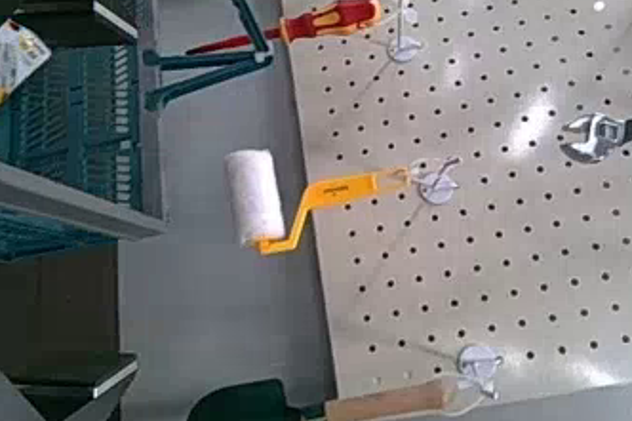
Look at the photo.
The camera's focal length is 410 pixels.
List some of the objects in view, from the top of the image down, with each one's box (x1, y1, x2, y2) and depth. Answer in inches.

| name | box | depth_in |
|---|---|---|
| yellow paint roller | [225, 150, 409, 255] | 13.8 |
| white pegboard hook | [415, 156, 463, 206] | 16.9 |
| white pegboard hook | [457, 345, 504, 400] | 15.1 |

